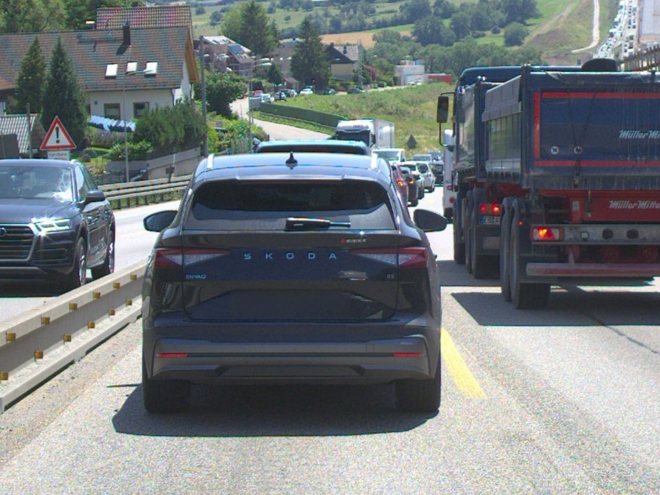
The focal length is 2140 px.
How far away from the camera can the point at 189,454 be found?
11428mm

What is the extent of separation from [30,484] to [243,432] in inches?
86.0

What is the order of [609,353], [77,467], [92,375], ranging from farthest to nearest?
[609,353], [92,375], [77,467]

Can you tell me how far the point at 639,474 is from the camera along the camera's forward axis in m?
10.7

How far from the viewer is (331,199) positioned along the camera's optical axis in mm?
12296

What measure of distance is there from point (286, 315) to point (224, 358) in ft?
1.44

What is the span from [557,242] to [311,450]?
10.4 metres

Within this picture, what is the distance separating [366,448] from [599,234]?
1027 cm

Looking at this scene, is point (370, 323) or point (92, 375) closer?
point (370, 323)

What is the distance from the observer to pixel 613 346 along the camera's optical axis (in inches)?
715

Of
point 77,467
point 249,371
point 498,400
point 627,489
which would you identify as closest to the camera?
point 627,489

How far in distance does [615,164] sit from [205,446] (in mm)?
9883

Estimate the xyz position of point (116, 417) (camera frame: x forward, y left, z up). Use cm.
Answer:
(1318, 131, -103)

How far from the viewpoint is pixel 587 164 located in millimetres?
20786

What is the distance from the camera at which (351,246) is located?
1207 cm

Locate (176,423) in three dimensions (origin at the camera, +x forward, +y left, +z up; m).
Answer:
(12.47, 0.89, -1.01)

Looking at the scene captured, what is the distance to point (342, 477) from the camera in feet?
34.6

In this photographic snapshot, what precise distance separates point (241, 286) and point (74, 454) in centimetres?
141

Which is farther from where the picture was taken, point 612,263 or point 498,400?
point 612,263

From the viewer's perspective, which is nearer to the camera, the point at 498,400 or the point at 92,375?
the point at 498,400

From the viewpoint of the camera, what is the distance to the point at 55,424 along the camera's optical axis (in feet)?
42.0

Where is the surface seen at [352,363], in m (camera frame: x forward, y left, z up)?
(12.02, -0.13, -0.64)

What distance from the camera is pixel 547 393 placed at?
565 inches
